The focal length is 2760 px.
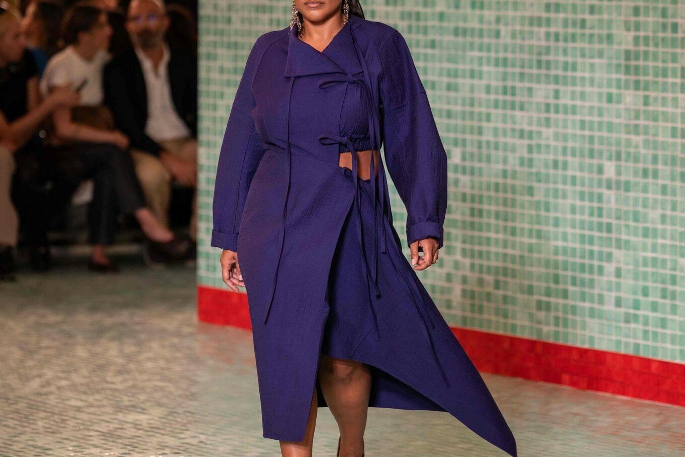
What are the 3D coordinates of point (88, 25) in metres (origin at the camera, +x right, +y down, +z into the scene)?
(-1.45, -1.16, 15.74)

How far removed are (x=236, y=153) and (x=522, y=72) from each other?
3.38 m

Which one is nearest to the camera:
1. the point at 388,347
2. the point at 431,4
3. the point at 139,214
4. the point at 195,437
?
the point at 388,347

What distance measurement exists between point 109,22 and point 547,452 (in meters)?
8.60

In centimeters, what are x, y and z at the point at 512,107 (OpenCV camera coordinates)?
(64, -46, 1043)

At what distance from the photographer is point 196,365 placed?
435 inches

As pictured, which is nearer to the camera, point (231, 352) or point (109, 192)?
point (231, 352)

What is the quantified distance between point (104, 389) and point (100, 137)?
5.24 m

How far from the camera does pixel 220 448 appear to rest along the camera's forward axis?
8739mm

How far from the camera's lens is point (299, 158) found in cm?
693

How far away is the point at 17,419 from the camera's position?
940 centimetres

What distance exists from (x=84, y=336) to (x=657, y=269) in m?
3.23

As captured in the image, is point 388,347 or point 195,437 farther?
point 195,437

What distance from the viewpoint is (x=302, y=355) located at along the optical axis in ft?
22.2

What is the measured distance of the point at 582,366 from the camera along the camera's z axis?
10258mm

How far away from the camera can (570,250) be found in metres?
10.2

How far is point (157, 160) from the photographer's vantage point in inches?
623

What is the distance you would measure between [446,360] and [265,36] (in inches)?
37.9

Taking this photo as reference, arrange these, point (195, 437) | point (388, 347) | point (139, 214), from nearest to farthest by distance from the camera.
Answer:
1. point (388, 347)
2. point (195, 437)
3. point (139, 214)

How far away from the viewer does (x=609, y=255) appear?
32.8 ft

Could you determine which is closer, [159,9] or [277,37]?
[277,37]

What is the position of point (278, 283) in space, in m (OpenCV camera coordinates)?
(-0.16, 0.14, 6.83)

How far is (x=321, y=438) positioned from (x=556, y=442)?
771mm
